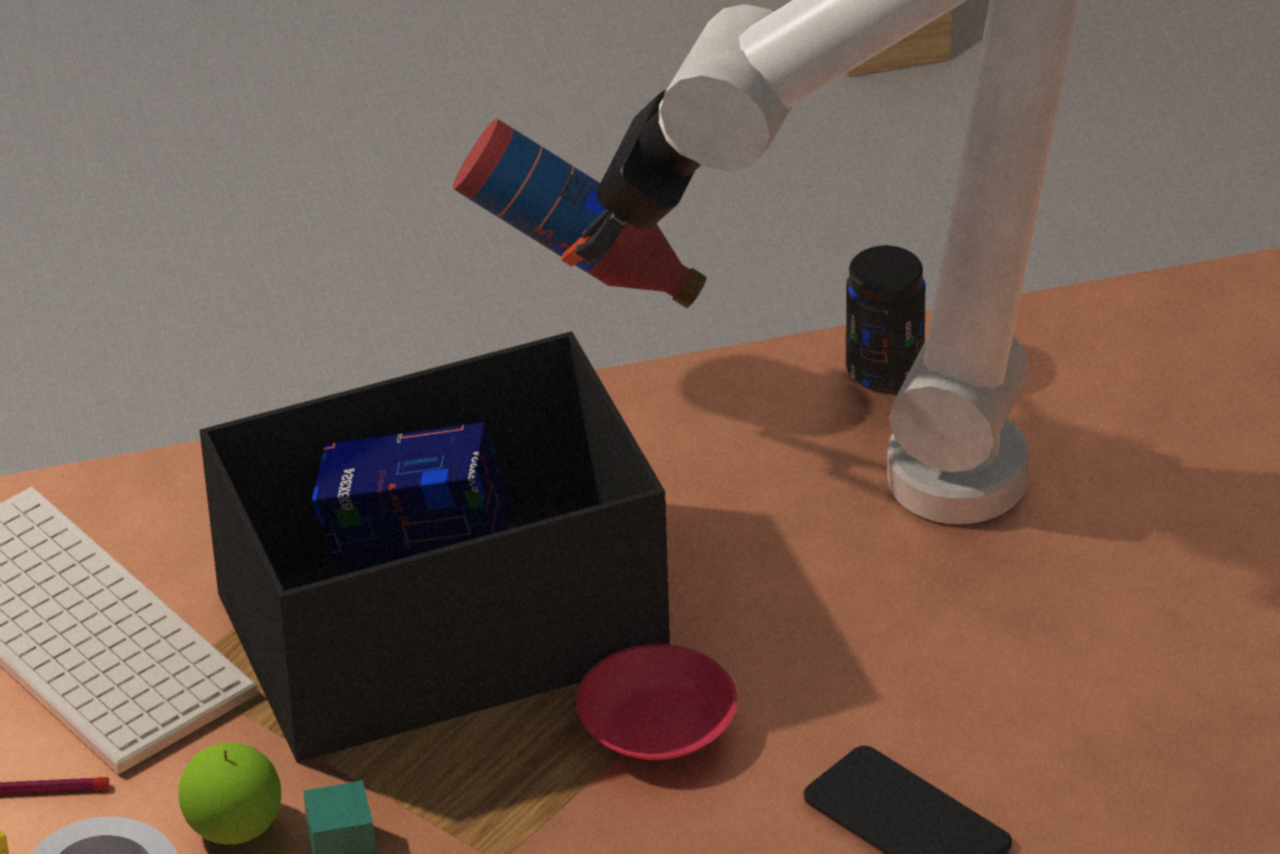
Looking at the jar seen at x=884, y=315, how wide is it (feet)? Return JSON. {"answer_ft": 0.2}
How wide must the gripper open to fit around the bowl seen at x=656, y=701 (feet)? Return JSON. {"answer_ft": 0.4}
How long is the jar seen at x=884, y=315, measured along its longest visible side (feet)? Return JSON. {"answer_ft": 0.4}
I'd like the distance from the camera to the cube seen at x=339, y=819. [feet] Return JSON. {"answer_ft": 11.7}
